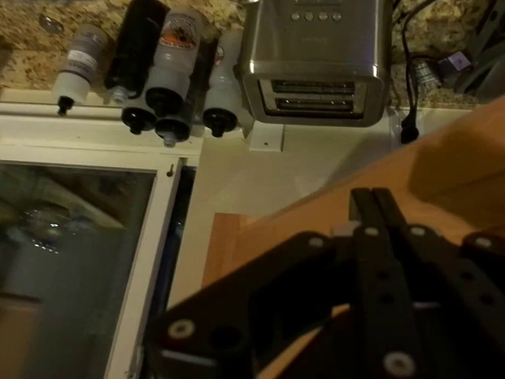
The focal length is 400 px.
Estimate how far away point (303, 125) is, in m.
0.880
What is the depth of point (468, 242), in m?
0.121
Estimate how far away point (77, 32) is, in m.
0.882
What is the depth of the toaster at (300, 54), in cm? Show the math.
True size: about 25.4 cm
Endpoints: (240, 53), (390, 57)
Apparent size = sqrt((390 - 240)^2 + (57 - 53)^2) = 150 px
Distance from the camera = focal length * true size / apparent size = 400 * 25.4 / 150 = 67.7 cm
